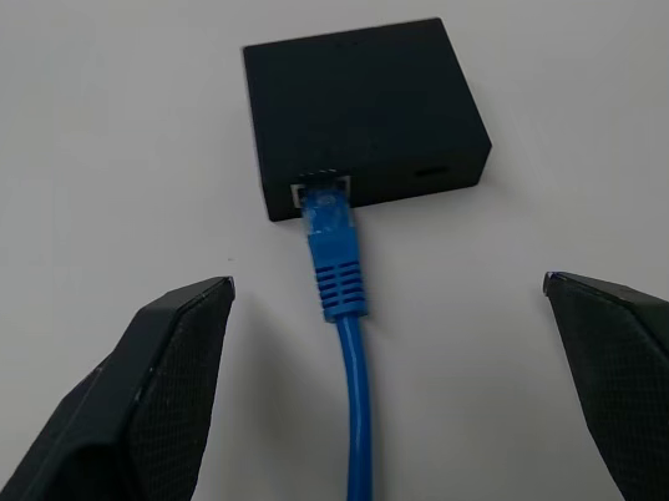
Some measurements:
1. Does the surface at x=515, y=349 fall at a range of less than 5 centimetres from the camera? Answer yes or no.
No
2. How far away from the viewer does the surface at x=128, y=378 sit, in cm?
6.3 centimetres
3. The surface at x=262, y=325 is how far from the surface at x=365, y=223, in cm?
3.7 centimetres
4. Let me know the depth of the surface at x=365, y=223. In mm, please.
127 millimetres
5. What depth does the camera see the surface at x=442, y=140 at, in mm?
118 millimetres
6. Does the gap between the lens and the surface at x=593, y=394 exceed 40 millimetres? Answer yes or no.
Yes
